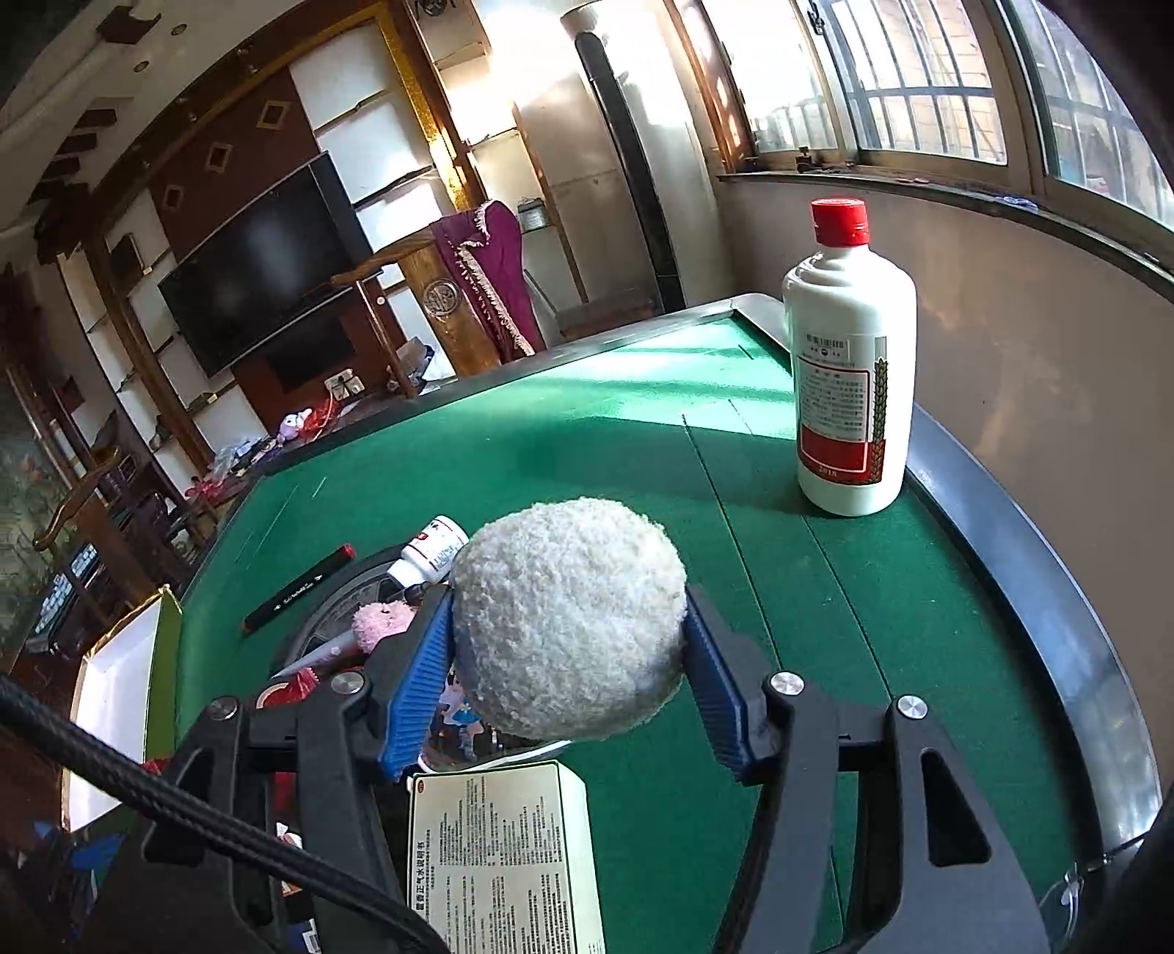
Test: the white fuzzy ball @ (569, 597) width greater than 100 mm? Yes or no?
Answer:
No
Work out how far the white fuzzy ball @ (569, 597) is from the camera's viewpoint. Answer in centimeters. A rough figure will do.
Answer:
10 cm
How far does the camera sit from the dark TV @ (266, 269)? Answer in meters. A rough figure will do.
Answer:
1.66 m
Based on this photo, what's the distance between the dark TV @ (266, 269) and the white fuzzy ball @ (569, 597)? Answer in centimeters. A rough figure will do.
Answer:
236 cm
